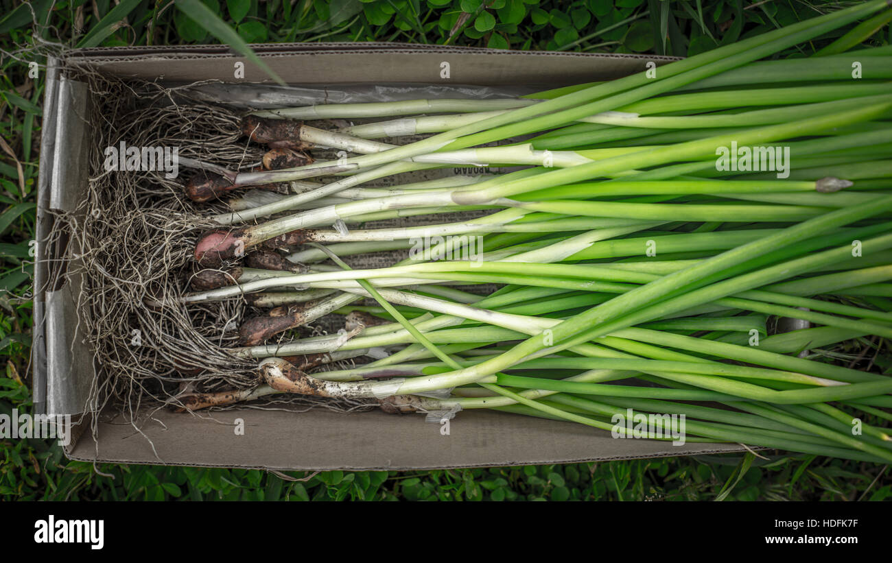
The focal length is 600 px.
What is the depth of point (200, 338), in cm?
37.2
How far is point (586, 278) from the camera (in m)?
0.32
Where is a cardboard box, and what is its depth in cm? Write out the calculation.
Pixel: (291, 428)
Edges: (39, 208), (740, 449)
Apparent size = sqrt((740 - 39)**2 + (449 - 208)**2) = 741 px
Real size ~ 43.0 cm
Distance = focal length * real size / apparent size = 600 * 43.0 / 741 = 34.8 cm
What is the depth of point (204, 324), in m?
0.39
